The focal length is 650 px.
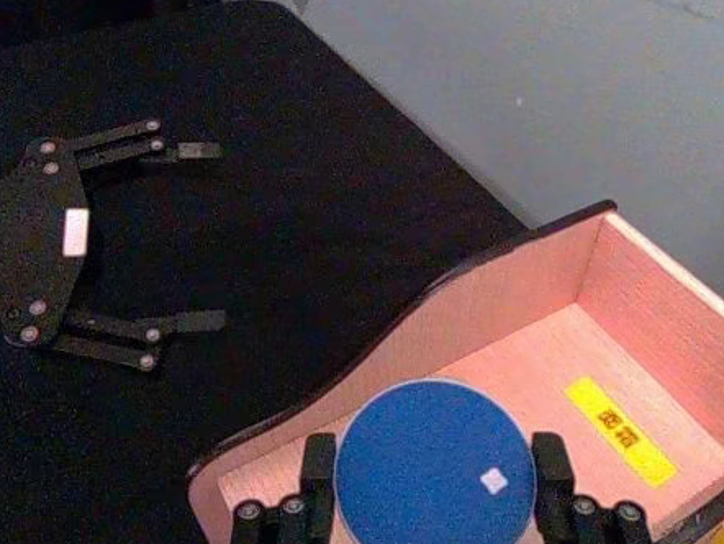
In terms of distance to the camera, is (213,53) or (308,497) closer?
(308,497)

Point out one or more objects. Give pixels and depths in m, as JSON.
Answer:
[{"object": "upright blue-lidded jar", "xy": [431, 482], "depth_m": 0.154}]

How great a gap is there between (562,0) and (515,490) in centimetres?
29.7

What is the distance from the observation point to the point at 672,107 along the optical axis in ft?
1.033

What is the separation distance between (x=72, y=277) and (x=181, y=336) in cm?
4.5

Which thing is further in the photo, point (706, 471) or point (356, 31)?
point (356, 31)

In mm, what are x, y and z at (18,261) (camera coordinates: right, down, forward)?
(-128, -4, 248)

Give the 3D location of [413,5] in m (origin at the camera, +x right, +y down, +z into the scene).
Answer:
(0.040, -0.205, 0.488)

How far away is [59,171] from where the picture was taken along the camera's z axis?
0.265m

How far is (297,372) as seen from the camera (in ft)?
1.215

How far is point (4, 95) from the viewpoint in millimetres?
583

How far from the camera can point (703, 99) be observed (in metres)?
0.297

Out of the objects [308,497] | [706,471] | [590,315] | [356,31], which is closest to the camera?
[308,497]

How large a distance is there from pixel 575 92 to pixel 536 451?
278 mm

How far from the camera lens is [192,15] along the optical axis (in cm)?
69.4

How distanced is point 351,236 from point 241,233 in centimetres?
7.6

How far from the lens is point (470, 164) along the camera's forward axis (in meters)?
0.506

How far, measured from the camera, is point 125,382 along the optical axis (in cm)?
36.7
